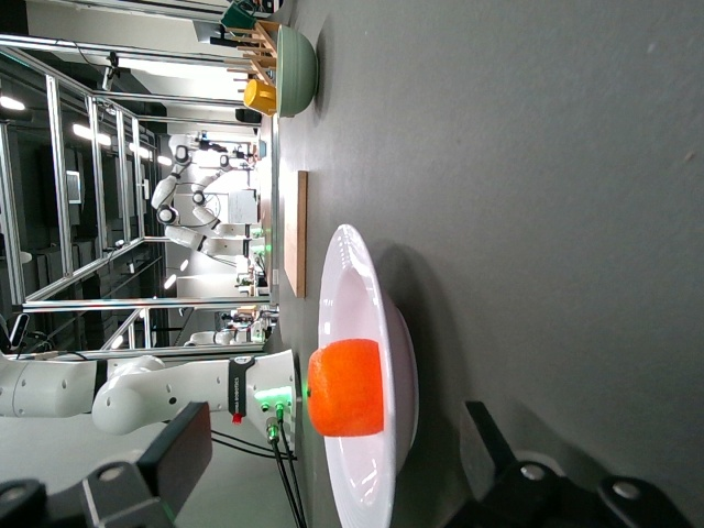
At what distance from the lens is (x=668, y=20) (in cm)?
10.4

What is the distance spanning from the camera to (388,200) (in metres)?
0.318

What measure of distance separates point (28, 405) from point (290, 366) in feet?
1.593

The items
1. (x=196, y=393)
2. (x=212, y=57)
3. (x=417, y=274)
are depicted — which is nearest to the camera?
(x=417, y=274)

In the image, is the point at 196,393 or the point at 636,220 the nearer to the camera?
the point at 636,220

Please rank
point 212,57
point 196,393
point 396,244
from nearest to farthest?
point 396,244 → point 196,393 → point 212,57

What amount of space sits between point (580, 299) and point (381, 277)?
212 mm

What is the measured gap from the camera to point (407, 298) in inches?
11.09

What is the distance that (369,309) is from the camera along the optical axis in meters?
0.337

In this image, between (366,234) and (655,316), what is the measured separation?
28.2 centimetres

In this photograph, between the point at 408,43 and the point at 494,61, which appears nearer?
the point at 494,61

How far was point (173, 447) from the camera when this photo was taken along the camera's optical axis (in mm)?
123

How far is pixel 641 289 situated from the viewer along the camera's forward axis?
11.2 centimetres

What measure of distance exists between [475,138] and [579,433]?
128mm

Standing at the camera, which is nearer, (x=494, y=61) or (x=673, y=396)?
(x=673, y=396)

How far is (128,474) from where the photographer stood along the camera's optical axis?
4.26 inches

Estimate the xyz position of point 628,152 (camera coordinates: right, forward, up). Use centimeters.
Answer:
(7.4, 11.5, 3.1)

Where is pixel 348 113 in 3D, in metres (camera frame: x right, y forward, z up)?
(-0.008, 0.447, 0.159)

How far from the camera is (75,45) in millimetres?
1814

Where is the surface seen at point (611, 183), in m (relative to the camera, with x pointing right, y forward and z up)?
(0.073, 0.121, 0.024)

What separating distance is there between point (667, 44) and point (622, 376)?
0.087 m

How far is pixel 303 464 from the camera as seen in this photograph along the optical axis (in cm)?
78.9

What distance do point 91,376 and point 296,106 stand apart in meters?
0.673
